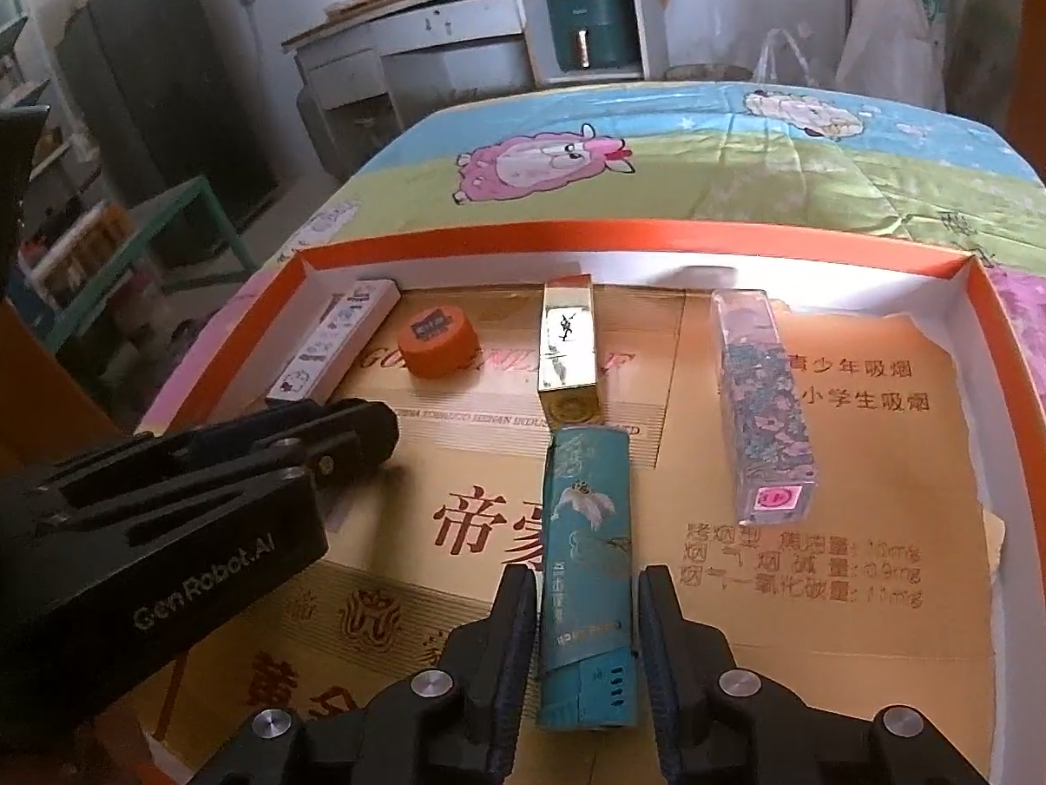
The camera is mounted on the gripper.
How far into the scene is the teal lighter at [583, 644], counting from the camera? Answer in cm. Round it.
11 cm.
What's the depth of the orange cap at [438, 343] in this frame? Answer in cm. Round it.
19 cm.
Width across the orange cap at [438, 343], please. Answer in cm. Round it.
3 cm.
the depth at the small gold box at [569, 398]? Answer in cm. Round it.
16 cm.
